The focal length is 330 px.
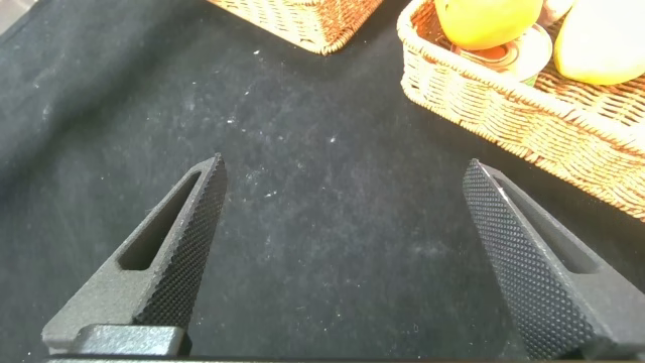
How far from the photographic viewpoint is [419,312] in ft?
0.740

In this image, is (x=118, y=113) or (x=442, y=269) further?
(x=118, y=113)

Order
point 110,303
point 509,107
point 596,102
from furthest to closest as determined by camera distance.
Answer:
point 596,102 → point 509,107 → point 110,303

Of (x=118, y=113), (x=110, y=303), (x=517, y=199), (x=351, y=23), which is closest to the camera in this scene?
(x=110, y=303)

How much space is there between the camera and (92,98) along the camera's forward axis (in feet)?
1.355

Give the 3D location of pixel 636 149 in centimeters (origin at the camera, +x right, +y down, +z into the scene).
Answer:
(16.6, -1.9, 17.0)

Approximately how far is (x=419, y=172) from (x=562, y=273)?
0.191 metres

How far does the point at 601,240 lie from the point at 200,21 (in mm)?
467

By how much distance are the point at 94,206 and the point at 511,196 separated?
15.04 inches

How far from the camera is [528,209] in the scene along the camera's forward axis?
0.319 ft

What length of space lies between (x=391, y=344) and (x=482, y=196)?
0.151 m

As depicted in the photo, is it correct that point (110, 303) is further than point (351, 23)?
No

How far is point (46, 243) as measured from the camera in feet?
1.113

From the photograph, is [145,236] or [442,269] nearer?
[145,236]

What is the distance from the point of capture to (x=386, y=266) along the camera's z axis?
0.797 feet

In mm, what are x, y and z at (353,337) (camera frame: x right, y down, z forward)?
(24, 107, 230)

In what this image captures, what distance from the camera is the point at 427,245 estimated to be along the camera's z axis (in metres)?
0.241

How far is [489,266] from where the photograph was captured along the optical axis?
0.738 ft

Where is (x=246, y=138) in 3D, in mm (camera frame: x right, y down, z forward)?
(-73, -46, 324)

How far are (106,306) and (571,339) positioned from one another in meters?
0.102

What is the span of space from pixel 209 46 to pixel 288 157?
19.9cm

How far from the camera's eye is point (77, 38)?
478 millimetres

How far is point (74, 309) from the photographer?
7.0 centimetres
